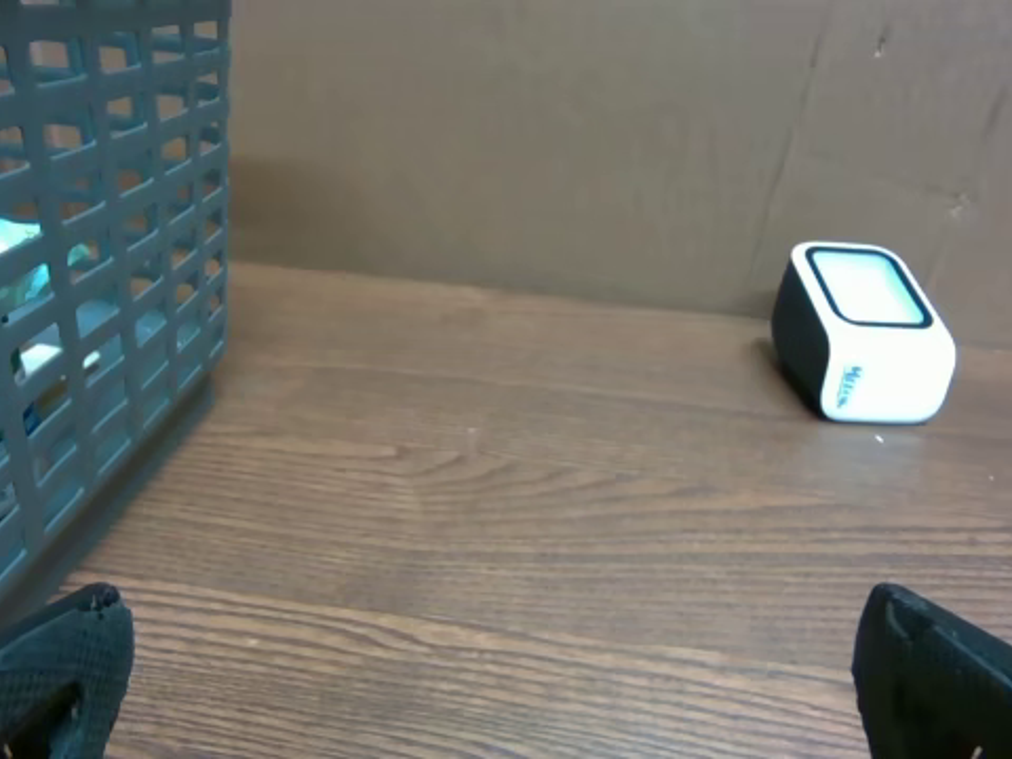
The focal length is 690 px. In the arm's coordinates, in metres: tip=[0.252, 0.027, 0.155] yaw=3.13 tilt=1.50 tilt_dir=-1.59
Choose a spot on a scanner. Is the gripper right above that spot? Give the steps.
Scanner: at (863, 336)
Where the gripper would land: below the image
Gap right in the image ≈ 0.256 m
Gap up in the image ≈ 0.336 m
Image right, in the arm's axes = (cos(yaw), sin(yaw)) = (cos(3.13), sin(3.13)) = (-1.000, 0.012)
Image up, in the arm's axes = (-sin(yaw), cos(yaw)) = (-0.012, -1.000)
Move = gap right · image right + gap up · image up = 0.256 · (-1.000, 0.012) + 0.336 · (-0.012, -1.000) = (-0.260, -0.333) m
Goal = tip + move = (0.252, 0.027) + (-0.260, -0.333) = (-0.008, -0.306) m
Distance to move = √((-0.260)² + (-0.333)²) = 0.422 m
Lined up (within 0.02 m)? 0.422 ≥ 0.02, so no
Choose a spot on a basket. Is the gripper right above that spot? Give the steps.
Basket: at (17, 317)
Where the gripper would land: below the image
Gap right in the image ≈ -0.153 m
Gap up in the image ≈ 0.139 m
Image right, in the arm's axes = (cos(yaw), sin(yaw)) = (cos(3.13), sin(3.13)) = (-1.000, 0.012)
Image up, in the arm's axes = (-sin(yaw), cos(yaw)) = (-0.012, -1.000)
Move = gap right · image right + gap up · image up = -0.153 · (-1.000, 0.012) + 0.139 · (-0.012, -1.000) = (0.151, -0.141) m
Goal = tip + move = (0.252, 0.027) + (0.151, -0.141) = (0.403, -0.114) m
Distance to move = √(0.151² + (-0.141)²) = 0.207 m
Lined up (within 0.02 m)? 0.207 ≥ 0.02, so no
